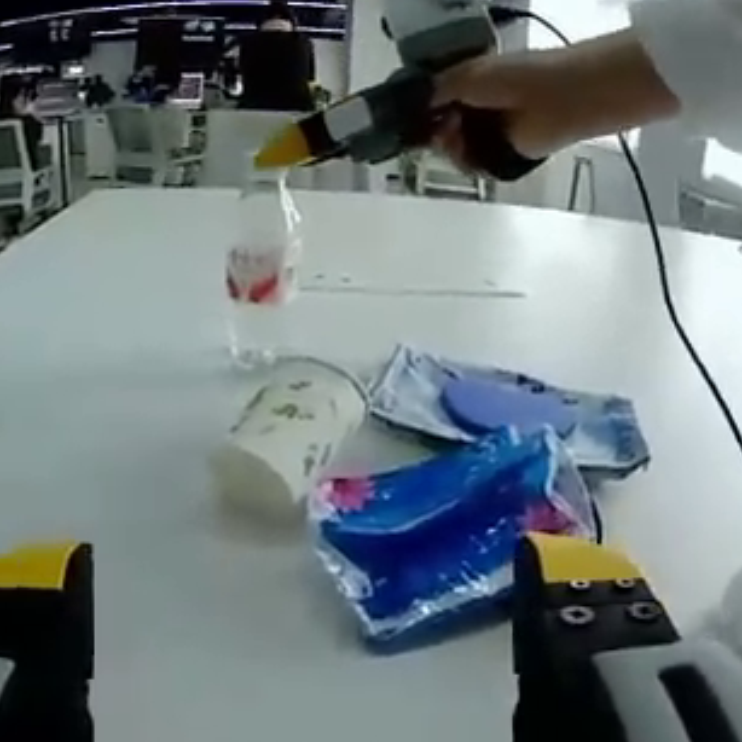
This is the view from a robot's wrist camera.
- From the camera, which is not to the right of the other, the blue tissue pack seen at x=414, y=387 or the paper cup?
- The paper cup.
- From the camera's perspective, is 'to the right of the paper cup' a wrong description of where the blue pouch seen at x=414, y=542 is?
- No.
- Considering only the blue tissue pack and the paper cup, is the blue tissue pack in the background or the foreground?
- The background.
- Using a camera frame where z increases straight out from the lens, is the z value of the blue tissue pack larger than that of the paper cup?
- Yes.
- Sweeping upward from the bottom border of the picture, would the blue pouch be reached before the blue tissue pack?
- Yes.
